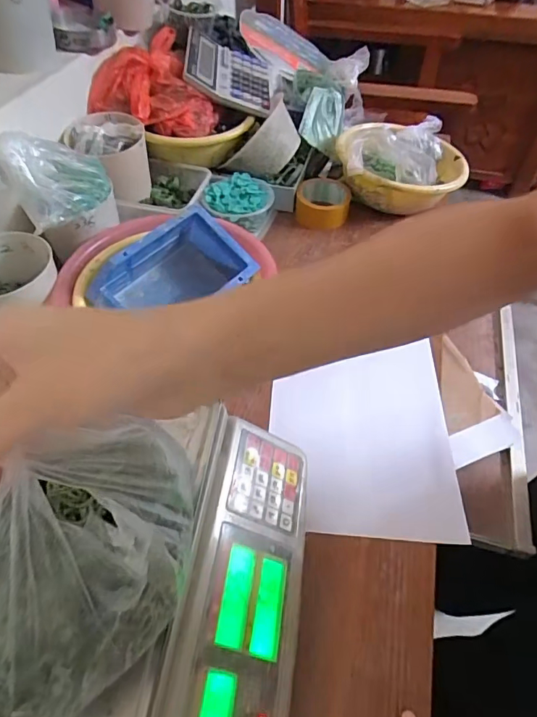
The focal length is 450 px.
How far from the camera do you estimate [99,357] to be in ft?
0.539

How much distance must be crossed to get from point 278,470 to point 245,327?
10.61 inches

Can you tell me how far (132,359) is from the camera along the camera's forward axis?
0.164 m

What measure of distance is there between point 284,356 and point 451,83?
2.048 metres

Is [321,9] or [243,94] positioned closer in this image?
[243,94]

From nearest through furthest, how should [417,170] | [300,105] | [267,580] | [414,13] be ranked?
[267,580]
[417,170]
[300,105]
[414,13]

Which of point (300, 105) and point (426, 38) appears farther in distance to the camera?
point (426, 38)

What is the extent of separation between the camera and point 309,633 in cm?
41.7

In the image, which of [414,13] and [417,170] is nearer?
[417,170]

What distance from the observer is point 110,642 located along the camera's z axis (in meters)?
0.247

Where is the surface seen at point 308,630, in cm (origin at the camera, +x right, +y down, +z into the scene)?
(3.5, 24.1, 41.8)

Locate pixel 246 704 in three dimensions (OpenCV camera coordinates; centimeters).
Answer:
(-1.6, 23.8, 32.7)

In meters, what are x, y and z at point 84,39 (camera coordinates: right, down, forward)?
(-0.269, -0.465, 0.629)

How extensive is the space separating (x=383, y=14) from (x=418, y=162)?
130.0 cm

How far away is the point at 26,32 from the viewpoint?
572mm

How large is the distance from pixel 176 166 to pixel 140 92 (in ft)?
0.399

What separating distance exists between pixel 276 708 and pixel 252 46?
3.312ft

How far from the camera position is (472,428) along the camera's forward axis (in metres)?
0.658

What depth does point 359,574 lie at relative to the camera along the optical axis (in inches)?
17.53

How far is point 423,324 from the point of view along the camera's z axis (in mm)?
243

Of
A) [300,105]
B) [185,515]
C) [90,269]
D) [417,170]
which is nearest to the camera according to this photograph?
[185,515]

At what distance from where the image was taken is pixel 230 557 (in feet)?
1.211

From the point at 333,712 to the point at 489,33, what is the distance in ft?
6.879
